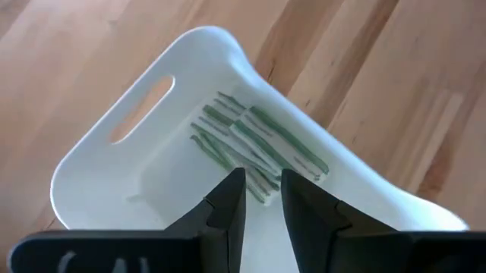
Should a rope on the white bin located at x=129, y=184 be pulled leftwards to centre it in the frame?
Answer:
No.
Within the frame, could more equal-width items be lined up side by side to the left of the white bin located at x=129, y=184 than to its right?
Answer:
No.
